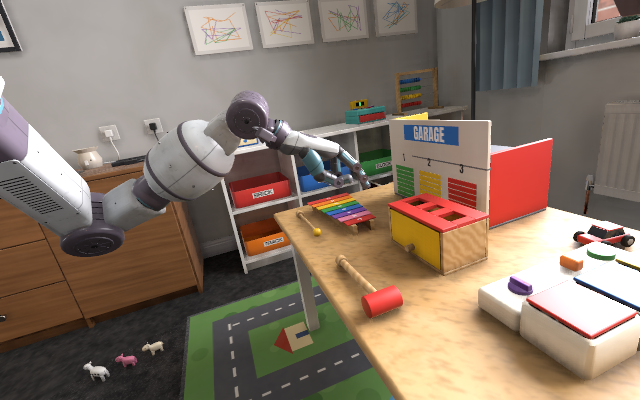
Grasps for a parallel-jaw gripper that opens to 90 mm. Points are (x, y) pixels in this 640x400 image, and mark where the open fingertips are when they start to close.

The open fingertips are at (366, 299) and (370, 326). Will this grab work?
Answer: Yes

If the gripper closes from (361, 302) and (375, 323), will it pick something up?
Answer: Yes

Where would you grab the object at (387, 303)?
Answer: [[360, 312], [404, 302]]

